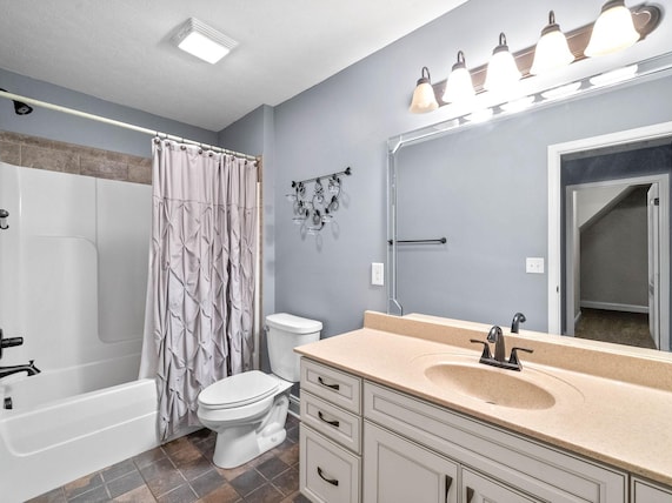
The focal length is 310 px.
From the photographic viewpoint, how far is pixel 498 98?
1415 mm

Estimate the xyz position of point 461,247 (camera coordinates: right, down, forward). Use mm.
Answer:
(623, -20, 1490)

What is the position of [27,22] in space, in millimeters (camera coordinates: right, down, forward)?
(-1657, -1236, 1739)

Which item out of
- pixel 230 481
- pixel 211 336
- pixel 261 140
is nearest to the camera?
pixel 230 481

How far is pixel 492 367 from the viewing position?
1.16 meters

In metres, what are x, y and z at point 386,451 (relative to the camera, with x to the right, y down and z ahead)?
(0.18, 0.71, 1.09)

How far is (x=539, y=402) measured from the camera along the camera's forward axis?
101cm

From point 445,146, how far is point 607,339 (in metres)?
1.08

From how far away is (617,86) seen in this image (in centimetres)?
108

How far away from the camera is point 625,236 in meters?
1.06

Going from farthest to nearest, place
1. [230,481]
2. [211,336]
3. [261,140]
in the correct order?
1. [261,140]
2. [211,336]
3. [230,481]

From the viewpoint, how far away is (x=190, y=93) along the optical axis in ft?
8.06

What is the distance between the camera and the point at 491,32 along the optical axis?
4.70 ft

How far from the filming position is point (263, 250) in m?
2.62

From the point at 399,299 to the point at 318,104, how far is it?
1.54 metres

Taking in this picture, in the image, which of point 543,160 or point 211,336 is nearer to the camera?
point 543,160

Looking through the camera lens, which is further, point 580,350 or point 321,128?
point 321,128

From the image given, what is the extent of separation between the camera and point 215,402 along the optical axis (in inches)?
68.6

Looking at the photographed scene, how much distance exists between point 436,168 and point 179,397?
216 cm

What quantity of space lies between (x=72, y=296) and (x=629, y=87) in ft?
11.4

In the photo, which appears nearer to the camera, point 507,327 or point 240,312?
point 507,327

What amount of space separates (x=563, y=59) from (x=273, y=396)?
2.21 meters

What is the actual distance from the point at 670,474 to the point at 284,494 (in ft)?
5.19
